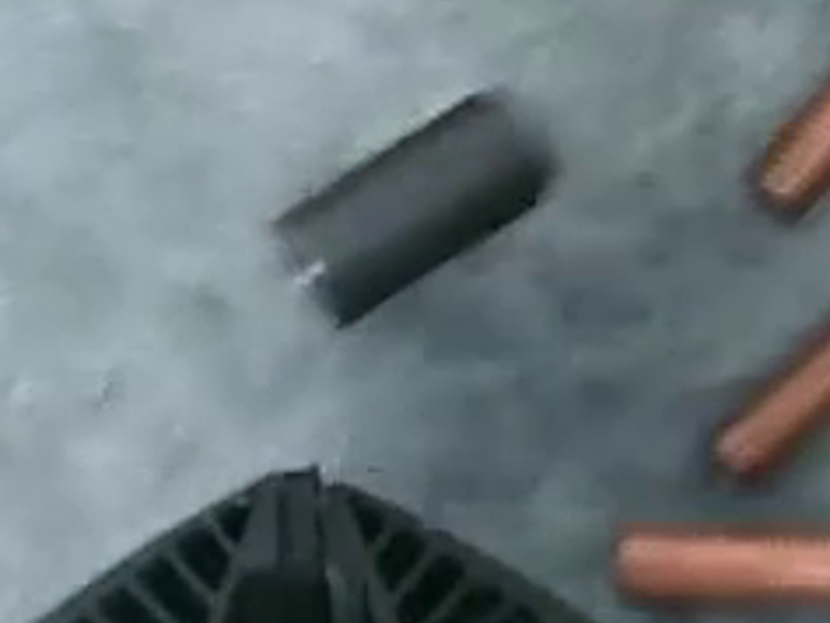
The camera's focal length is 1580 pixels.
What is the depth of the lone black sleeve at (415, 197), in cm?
21.1
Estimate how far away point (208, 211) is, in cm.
22.9
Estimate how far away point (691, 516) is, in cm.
20.8
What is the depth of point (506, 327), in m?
0.219
